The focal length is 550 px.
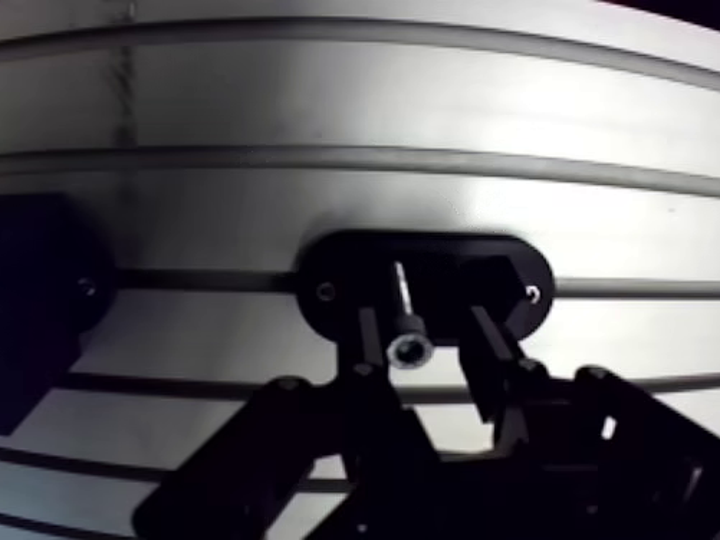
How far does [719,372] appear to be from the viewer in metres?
0.245

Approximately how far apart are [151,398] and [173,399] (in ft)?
0.034

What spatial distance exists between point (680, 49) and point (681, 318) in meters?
0.126

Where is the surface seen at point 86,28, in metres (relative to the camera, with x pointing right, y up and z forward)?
(-0.108, 0.098, 0.186)

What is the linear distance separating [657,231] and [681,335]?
57mm

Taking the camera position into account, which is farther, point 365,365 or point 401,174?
point 401,174

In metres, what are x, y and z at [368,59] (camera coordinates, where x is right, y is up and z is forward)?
(0.004, 0.079, 0.197)

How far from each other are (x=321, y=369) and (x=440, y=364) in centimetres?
5.1

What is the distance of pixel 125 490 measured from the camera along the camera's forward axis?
243 mm

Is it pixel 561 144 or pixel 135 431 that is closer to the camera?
pixel 561 144

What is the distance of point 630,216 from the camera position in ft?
0.720

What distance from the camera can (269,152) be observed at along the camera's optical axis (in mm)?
211

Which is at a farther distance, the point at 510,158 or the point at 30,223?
the point at 510,158

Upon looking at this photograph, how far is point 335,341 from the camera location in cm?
21.3

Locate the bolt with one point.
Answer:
[405,351]

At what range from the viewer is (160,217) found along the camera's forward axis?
8.21 inches

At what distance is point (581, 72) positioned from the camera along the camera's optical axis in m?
0.203

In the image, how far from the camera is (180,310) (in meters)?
0.220
